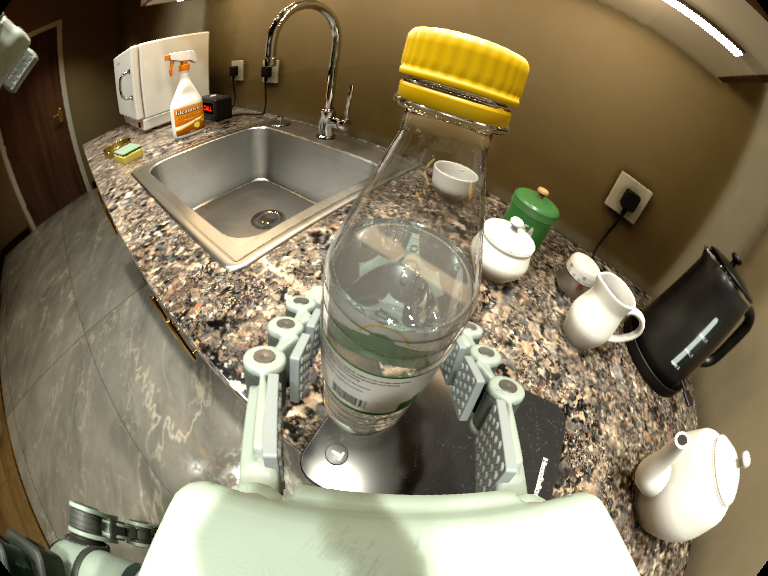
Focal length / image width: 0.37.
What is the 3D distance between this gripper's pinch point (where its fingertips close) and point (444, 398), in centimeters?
13.1

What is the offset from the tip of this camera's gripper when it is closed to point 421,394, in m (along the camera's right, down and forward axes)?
(0.033, 0.073, 0.089)

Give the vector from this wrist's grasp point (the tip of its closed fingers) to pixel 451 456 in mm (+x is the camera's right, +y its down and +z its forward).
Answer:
(56, 118, 53)

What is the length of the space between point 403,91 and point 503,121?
0.080 ft

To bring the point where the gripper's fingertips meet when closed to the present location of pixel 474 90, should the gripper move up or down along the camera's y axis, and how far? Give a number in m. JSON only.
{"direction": "up", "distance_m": 0.061}

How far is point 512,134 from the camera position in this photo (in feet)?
1.622

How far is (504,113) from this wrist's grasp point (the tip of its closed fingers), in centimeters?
11.7

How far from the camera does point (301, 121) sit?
0.766 metres

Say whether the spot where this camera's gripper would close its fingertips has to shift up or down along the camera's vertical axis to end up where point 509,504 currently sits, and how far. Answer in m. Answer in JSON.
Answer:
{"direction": "down", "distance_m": 0.020}

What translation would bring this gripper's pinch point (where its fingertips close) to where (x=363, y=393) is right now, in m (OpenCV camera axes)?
(-0.009, 0.025, -0.031)

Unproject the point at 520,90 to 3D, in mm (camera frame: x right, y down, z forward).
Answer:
(32, -46, 49)

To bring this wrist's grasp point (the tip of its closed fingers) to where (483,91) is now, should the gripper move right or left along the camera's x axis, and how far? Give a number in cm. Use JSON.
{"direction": "right", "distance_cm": 2.1}

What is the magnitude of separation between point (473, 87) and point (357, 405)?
13.3 cm

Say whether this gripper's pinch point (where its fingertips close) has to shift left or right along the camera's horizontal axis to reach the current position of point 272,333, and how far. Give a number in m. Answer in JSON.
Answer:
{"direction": "left", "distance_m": 0.043}

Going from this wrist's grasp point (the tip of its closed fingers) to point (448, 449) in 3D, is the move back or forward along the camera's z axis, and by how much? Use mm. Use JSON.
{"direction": "forward", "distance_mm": 57}

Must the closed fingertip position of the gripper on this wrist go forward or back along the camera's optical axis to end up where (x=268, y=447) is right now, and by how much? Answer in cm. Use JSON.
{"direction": "back", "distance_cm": 9.3}

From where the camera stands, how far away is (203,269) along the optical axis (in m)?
0.309

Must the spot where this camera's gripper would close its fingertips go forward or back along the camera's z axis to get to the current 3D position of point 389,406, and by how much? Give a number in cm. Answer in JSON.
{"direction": "back", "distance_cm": 2.0}

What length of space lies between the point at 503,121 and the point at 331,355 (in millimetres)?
101

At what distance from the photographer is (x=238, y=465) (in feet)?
2.754
